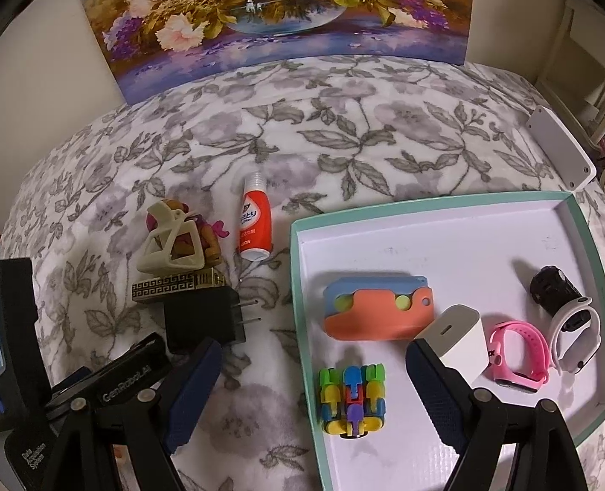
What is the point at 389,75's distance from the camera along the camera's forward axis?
28.6 centimetres

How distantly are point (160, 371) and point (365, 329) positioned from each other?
5.15 inches

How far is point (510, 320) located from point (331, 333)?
0.473 feet

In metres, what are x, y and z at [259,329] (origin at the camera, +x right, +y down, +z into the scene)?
(-0.031, 0.059, 0.177)

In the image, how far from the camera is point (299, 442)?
0.461 ft

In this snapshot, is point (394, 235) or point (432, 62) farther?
point (432, 62)

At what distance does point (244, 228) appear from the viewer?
191 mm

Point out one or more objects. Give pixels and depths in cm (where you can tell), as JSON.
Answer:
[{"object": "flower painting", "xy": [279, 16]}, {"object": "white watch", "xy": [577, 332]}, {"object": "teal-rimmed tray", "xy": [454, 202], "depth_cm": 17.3}, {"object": "pink watch", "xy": [522, 357], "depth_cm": 13.5}, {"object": "multicoloured block toy", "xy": [353, 400], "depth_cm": 11.7}, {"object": "white charger", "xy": [454, 344], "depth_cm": 11.3}]

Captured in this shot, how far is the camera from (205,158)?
248 mm

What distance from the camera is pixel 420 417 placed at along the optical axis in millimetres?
135

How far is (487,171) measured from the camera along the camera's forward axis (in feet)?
0.690

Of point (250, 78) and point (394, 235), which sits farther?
point (250, 78)

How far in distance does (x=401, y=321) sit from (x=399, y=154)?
0.157 metres

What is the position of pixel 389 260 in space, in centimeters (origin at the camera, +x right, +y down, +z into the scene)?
(6.3, 1.0, 18.3)

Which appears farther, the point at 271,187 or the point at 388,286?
the point at 271,187

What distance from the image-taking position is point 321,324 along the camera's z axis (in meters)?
0.170

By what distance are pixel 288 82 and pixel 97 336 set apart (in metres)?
0.365

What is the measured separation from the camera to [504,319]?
0.497 ft
